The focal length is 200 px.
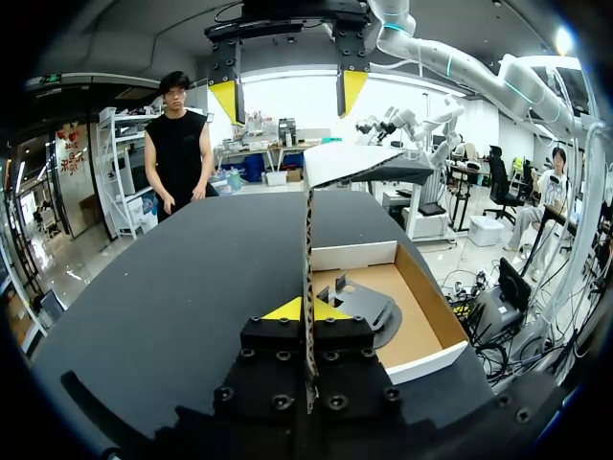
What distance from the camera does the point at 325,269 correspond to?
0.950 feet

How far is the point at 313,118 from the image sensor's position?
13.997 ft

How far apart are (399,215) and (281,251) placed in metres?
1.794

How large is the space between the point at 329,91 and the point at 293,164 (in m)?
1.991

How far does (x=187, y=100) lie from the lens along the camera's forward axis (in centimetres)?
360.6

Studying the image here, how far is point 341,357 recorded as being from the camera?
6.5 centimetres

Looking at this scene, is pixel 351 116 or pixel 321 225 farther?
pixel 351 116

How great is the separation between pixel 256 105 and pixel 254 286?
5.077 meters

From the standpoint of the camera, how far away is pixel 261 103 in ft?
13.688

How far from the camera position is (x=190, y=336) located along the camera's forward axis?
0.183 metres

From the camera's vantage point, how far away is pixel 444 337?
0.471 feet

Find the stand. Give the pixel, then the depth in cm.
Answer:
(362, 305), 19.3 cm

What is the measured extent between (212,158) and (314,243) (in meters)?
1.185

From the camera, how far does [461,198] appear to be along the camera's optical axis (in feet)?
5.484

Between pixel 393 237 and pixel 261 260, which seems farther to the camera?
pixel 393 237

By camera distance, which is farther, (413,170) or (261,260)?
(413,170)

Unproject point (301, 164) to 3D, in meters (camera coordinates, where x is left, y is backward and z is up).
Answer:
(0.157, -4.428, 1.370)

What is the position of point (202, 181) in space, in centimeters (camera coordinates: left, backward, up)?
(67.1, -114.3, 27.6)
